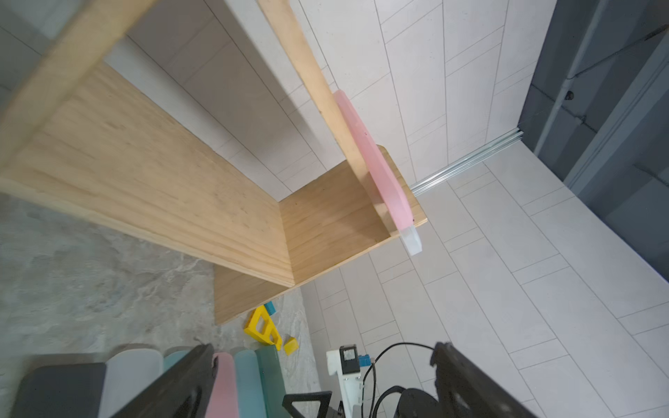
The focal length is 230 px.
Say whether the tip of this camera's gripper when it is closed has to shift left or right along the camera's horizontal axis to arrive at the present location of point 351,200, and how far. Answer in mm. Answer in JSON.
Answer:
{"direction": "right", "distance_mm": 50}

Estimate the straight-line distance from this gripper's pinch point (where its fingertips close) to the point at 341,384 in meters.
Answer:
0.30

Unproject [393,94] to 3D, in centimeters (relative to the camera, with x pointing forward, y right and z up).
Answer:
(57.9, 16.8, 29.1)

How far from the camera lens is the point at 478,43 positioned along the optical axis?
52.9 centimetres

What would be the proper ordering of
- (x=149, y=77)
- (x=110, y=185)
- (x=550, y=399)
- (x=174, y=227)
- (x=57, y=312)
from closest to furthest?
(x=110, y=185) → (x=174, y=227) → (x=57, y=312) → (x=149, y=77) → (x=550, y=399)

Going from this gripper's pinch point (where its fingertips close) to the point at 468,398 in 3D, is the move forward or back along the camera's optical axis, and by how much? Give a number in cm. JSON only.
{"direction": "back", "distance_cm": 2.6}

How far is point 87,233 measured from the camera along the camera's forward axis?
1.199 feet

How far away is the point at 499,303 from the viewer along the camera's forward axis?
2.256 ft

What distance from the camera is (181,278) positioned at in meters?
0.47

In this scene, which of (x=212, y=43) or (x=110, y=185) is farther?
(x=212, y=43)

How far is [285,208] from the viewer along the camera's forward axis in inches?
21.21

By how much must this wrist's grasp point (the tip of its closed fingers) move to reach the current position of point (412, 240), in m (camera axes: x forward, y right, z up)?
(0.230, 0.121, 0.023)

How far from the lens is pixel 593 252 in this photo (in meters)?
0.64

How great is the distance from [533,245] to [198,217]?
0.88m

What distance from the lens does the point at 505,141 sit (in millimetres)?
795

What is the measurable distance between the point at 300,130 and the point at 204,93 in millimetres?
215

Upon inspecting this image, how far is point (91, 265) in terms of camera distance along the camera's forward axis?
35.2cm

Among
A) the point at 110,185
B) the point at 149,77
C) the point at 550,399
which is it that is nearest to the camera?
the point at 110,185

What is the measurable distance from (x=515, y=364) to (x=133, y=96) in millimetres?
978

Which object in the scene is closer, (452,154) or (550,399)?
(550,399)

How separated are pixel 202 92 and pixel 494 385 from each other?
56.7 centimetres

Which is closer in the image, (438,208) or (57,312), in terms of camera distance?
(57,312)

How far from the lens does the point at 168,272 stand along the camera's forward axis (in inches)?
17.89

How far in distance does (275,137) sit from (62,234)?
1.347 ft

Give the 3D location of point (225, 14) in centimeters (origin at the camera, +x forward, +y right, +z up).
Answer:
(38.5, -16.3, 31.6)

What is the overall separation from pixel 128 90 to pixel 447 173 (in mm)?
892

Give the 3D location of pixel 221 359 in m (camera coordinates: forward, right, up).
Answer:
(0.468, -0.207, -0.261)
